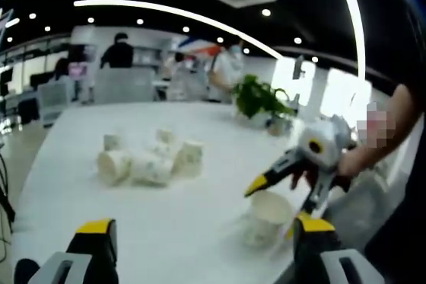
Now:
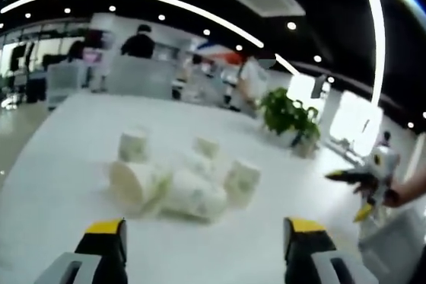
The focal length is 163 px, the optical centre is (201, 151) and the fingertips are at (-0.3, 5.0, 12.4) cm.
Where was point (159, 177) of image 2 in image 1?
[127, 158]
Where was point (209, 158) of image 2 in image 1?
[166, 143]
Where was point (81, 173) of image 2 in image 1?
[79, 166]
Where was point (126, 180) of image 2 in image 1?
[107, 162]
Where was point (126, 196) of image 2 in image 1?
[107, 173]
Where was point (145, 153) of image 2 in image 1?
[119, 145]
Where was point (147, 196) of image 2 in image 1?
[120, 171]
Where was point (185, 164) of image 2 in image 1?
[145, 148]
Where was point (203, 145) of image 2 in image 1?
[161, 134]
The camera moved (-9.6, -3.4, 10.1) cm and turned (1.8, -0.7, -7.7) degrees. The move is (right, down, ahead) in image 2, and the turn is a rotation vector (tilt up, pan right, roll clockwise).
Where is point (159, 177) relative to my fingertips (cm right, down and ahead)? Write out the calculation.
Same point in image 1: (127, 158)
Lens distortion: too large to triangulate
Depth by eye ≈ 22.0 cm
Right of the camera ≈ -5.9 cm
Down from the camera ≈ 3.7 cm
From the fingertips = (right, down, depth) − fingertips = (-5.9, 3.7, 22.0) − (-0.3, 5.0, 12.4) = (-5.6, -1.3, 9.6) cm
Would closing now pinch that exact spot? no
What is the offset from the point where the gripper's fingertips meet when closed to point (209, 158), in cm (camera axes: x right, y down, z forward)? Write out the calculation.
Same point in image 1: (166, 143)
Lens distortion: small
Without the rotation = (166, 143) rotated by (-1.8, 0.7, 7.7) degrees = (169, 144)
Disparity in x = 169 − 209 = -40 px
Pixels from centre = 169 − 201 = -32 px
Depth = (focal length × move right − pixels from centre × move ahead) ÷ disparity = (163 × (-9.6) − (-32) × 10.1) ÷ (-40) = (-1564.8 − (-323.2)) ÷ (-40) = -1241.6 ÷ (-40) = 31.0 cm
Right of the camera = (x − centre x) × depth ÷ focal length = (209 − 201) × 31.0 ÷ 163 = 1.5 cm
Down from the camera = (y − centre y) × depth ÷ focal length = (158 − 151) × 31.0 ÷ 163 = 1.3 cm
From the fingertips = (right, down, depth) − fingertips = (1.5, 1.3, 31.0) − (-0.3, 5.0, 12.4) = (1.8, -3.7, 18.6) cm
Would closing now pinch that exact spot? no
